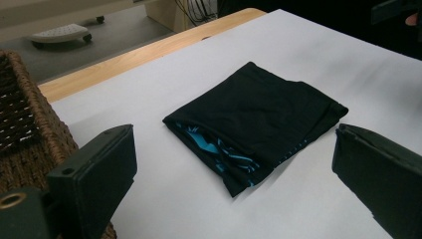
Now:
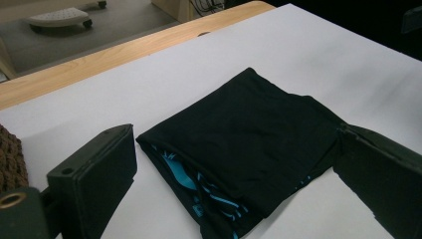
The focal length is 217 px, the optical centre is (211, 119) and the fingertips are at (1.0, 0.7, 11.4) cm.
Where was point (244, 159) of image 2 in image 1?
[253, 129]
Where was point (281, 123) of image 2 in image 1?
[280, 102]
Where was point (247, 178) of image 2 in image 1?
[257, 141]
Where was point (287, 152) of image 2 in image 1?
[286, 122]
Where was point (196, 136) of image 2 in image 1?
[213, 115]
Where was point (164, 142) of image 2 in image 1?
[188, 119]
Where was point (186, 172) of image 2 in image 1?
[207, 141]
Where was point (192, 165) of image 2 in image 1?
[213, 134]
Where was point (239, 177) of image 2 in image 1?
[250, 141]
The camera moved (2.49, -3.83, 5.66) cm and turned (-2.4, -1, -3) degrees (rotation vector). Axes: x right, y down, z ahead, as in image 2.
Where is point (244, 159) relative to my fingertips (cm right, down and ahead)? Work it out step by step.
In image 1: (253, 129)
Lens distortion: small
Corrected for the turn = (253, 129) rotated by (2.4, 1, 3) degrees = (257, 122)
Shift in y = 122 - 159 = -37 px
Pixels from centre = 122 - 119 = 3 px
Depth = (focal length × move down - pixels from centre × move ahead) / shift = (217 × (-3.83) - 3 × 5.66) / (-37) = (-831.11 - 16.98) / (-37) = -848.09 / (-37) = 22.9 cm
Right of the camera = (x - centre x) × depth / focal length = (244 - 211) × 22.9 / 217 = 3.5 cm
Down from the camera = (y - centre y) × depth / focal length = (159 - 119) × 22.9 / 217 = 4.2 cm
Offset = (right, down, depth) - fingertips = (3.5, 4.2, 22.9) - (1.0, 0.7, 11.4) = (2.5, 3.5, 11.5) cm
Between the fingers? no
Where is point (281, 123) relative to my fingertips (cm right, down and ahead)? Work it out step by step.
In image 1: (280, 102)
Lens distortion: small
Corrected for the turn = (280, 102) rotated by (2.4, 1, 3) degrees = (286, 96)
Shift in y = 96 - 123 = -27 px
Pixels from centre = 96 - 119 = -23 px
Depth = (focal length × move down - pixels from centre × move ahead) / shift = (217 × (-3.83) - (-23) × 5.66) / (-27) = (-831.11 - (-130.18)) / (-27) = -700.93 / (-27) = 26.0 cm
Right of the camera = (x - centre x) × depth / focal length = (281 - 211) × 26.0 / 217 = 8.4 cm
Down from the camera = (y - centre y) × depth / focal length = (123 - 119) × 26.0 / 217 = 0.5 cm
Offset = (right, down, depth) - fingertips = (8.4, 0.5, 26.0) - (1.0, 0.7, 11.4) = (7.4, -0.2, 14.6) cm
Between the fingers? no
